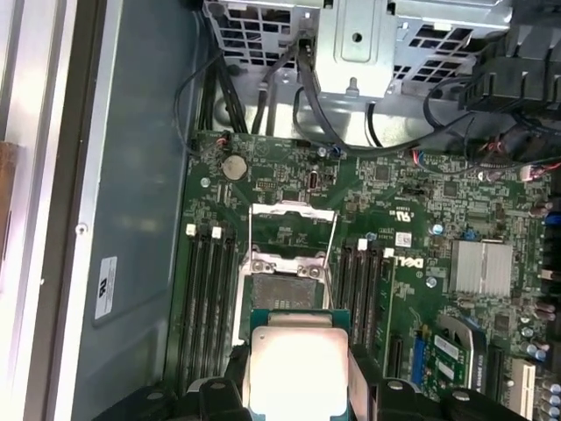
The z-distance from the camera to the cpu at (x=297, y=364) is 15cm.
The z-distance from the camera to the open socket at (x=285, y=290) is 28cm.
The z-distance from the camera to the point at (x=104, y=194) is 16cm.
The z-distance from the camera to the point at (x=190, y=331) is 28cm.
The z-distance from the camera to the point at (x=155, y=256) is 24cm.
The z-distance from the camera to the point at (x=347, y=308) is 28cm.
